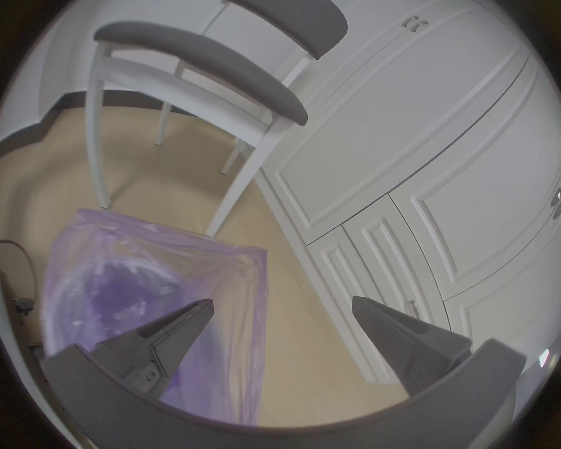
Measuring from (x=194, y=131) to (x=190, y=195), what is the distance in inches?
18.95

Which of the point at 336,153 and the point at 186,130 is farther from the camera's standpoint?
the point at 186,130

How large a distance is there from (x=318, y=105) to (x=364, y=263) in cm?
61.0

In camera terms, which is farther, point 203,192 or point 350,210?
point 203,192

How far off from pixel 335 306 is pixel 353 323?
0.104m

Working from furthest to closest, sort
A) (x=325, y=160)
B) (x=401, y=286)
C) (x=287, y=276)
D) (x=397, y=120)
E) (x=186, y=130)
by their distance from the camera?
(x=186, y=130) → (x=287, y=276) → (x=325, y=160) → (x=401, y=286) → (x=397, y=120)

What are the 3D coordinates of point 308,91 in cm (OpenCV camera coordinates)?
(11.5, -55.7, 49.6)

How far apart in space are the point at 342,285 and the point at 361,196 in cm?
33.6

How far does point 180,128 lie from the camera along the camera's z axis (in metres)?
0.627

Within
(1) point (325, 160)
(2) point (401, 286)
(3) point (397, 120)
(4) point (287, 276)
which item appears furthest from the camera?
(4) point (287, 276)

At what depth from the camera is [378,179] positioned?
0.407 meters

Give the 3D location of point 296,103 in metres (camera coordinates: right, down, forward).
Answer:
(0.023, -0.169, 0.176)

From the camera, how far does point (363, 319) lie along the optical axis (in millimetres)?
76

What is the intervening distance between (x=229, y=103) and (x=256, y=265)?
0.470 m

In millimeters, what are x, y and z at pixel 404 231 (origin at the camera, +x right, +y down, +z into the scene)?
(369, 18, 371)

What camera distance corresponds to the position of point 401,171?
35.6 centimetres

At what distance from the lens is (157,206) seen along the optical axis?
1.302 ft

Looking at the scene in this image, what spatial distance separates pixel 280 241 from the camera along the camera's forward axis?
670 millimetres

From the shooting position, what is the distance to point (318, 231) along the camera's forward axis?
1.896 feet

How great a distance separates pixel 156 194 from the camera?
409mm

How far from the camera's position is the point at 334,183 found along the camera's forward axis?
0.504 m

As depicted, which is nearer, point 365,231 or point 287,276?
point 365,231

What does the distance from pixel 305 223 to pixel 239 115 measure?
479 mm
